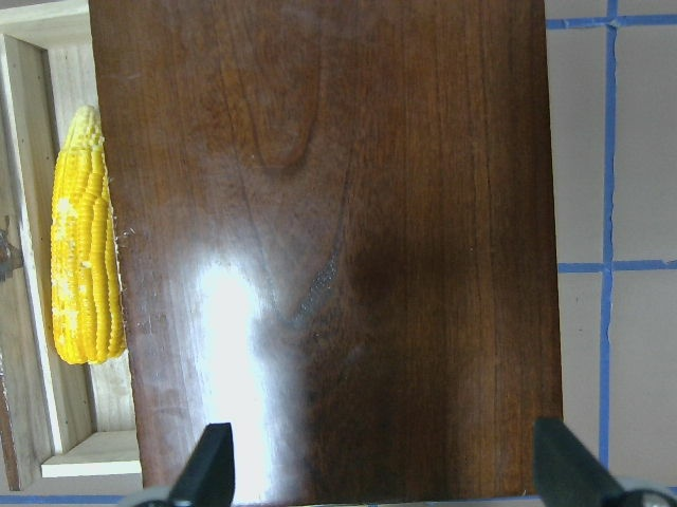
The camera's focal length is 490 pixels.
Operator: Estimate the vertical offset, in the end effector's frame, from the end-effector axis to the corn.
Robot: Up by 3.6 centimetres.
Operator: What's the sideways correction so the jaws line up with the corn?
Robot: Left by 19.4 centimetres.
Operator: How far do I shift left or right to line up with the drawer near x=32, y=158?
Robot: Left by 24.6 centimetres.
